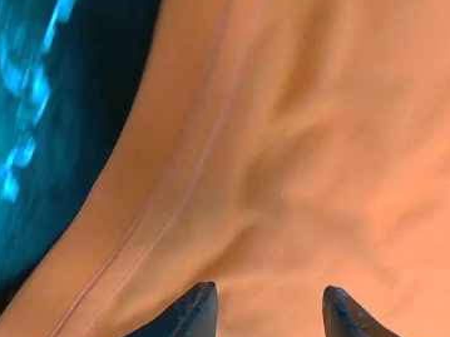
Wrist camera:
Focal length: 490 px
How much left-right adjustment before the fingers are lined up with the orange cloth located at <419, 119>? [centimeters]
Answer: 5.5 centimeters right.
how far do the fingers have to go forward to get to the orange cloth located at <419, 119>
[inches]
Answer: I'd say 2.7 inches.
